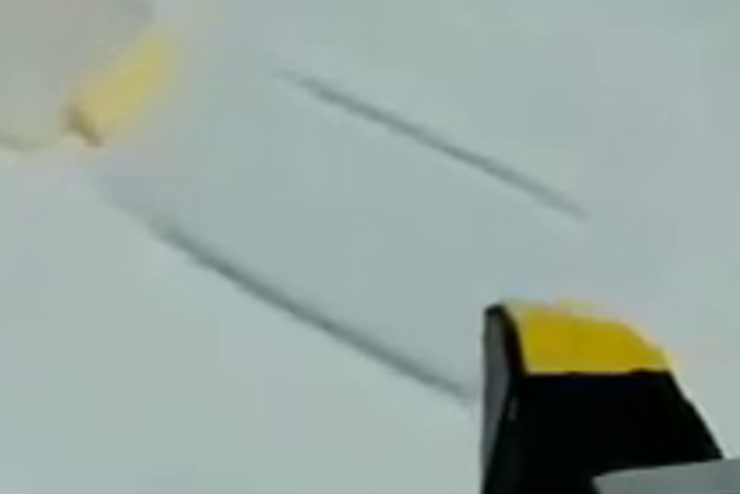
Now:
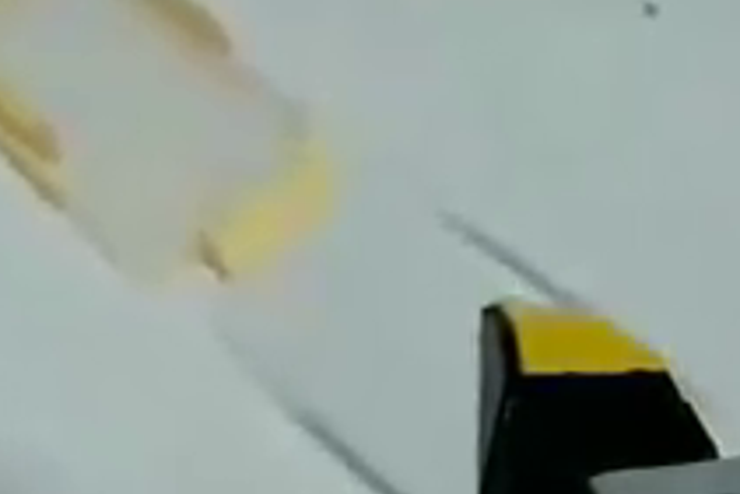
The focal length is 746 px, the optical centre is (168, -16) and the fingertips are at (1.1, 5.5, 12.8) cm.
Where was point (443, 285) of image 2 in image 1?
[305, 131]
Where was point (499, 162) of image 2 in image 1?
[341, 34]
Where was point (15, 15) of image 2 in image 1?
out of view
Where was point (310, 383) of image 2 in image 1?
[187, 215]
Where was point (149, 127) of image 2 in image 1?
[15, 35]
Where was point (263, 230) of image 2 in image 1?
[127, 100]
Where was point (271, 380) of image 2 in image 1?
[149, 215]
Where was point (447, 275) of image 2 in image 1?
[307, 123]
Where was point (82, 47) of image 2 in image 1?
out of view
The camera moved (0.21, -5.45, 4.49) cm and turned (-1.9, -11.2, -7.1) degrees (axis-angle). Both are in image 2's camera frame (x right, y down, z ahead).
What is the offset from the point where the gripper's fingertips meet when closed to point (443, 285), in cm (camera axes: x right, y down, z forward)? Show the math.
In image 1: (305, 131)
Lens distortion: too large to triangulate
Depth by eye ~ 25.4 cm
Right of the camera ~ 10.5 cm
Down from the camera ~ 11.5 cm
From the fingertips = (right, down, depth) - fingertips = (10.5, 11.5, 25.4) - (1.1, 5.5, 12.8) = (9.4, 6.0, 12.6) cm
Between the fingers? no
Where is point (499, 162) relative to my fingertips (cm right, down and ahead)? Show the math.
In image 1: (341, 34)
Lens distortion: too large to triangulate
Depth by eye ~ 30.0 cm
Right of the camera ~ 14.6 cm
Down from the camera ~ 7.9 cm
From the fingertips = (right, down, depth) - fingertips = (14.6, 7.9, 30.0) - (1.1, 5.5, 12.8) = (13.5, 2.4, 17.2) cm
Between the fingers? no
